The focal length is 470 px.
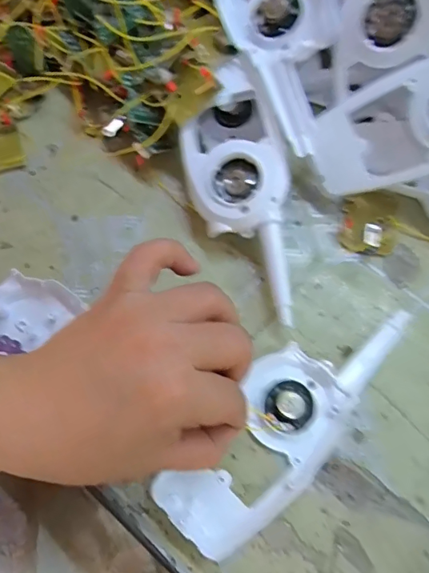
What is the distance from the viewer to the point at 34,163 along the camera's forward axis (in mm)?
313

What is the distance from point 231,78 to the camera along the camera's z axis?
282mm

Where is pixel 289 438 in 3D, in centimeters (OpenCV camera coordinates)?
(4.0, 8.1, 25.7)

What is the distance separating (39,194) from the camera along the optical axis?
1.011 feet

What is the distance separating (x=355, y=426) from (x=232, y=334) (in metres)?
0.100

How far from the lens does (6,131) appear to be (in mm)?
317

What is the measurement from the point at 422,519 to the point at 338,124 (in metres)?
0.220

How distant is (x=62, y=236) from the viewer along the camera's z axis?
30.0 centimetres

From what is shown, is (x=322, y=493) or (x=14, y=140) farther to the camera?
(x=14, y=140)

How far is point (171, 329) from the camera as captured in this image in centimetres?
20.1

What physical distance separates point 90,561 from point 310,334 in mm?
210

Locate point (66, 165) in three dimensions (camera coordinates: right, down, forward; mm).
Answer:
(-100, -82, 314)

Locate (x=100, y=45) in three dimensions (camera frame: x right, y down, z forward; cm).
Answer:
(-7.6, -16.0, 30.9)

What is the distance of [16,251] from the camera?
11.66 inches

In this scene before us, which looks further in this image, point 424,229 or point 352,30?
point 424,229

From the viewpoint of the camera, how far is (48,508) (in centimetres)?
32.6

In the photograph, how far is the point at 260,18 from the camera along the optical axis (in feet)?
0.931

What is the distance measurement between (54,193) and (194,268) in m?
0.133

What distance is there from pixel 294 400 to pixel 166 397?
0.096 meters

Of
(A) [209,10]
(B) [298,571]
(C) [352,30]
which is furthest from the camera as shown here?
(A) [209,10]

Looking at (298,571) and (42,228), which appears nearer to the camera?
(298,571)

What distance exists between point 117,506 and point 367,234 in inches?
8.37

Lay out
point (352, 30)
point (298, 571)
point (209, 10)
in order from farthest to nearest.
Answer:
1. point (209, 10)
2. point (352, 30)
3. point (298, 571)
